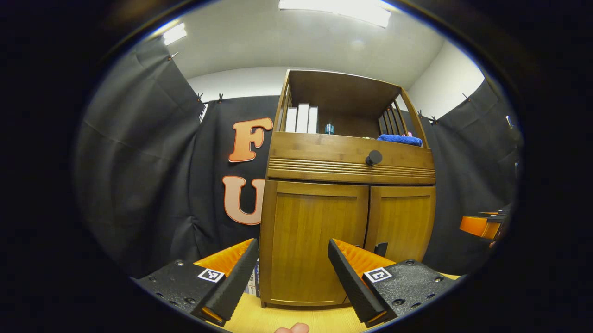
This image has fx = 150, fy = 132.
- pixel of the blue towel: (399, 139)
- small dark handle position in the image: (381, 249)
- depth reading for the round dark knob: 0.35 meters
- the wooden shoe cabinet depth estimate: 0.38 meters
